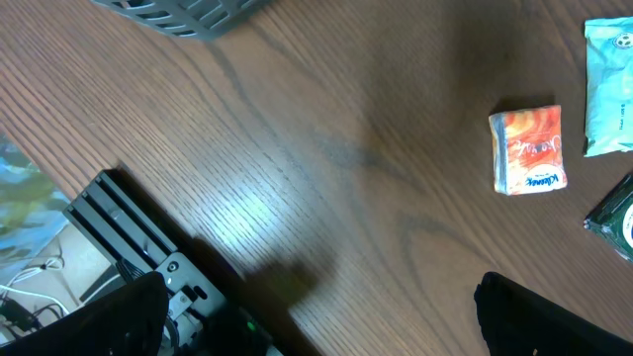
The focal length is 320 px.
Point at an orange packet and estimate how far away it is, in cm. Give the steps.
Pixel: (526, 129)
Edge pixels: (524, 110), (531, 192)
Apparent size = √((531 − 524)² + (192 − 110)²) = 82 px
True size ≈ 7.1 cm
Depth = focal length × true size ÷ apparent size = 320 × 7.1 ÷ 82 = 27.7 cm
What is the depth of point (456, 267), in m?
0.314
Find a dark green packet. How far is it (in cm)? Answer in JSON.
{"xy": [609, 218], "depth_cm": 28.7}
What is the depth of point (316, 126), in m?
0.310
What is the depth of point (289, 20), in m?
0.304
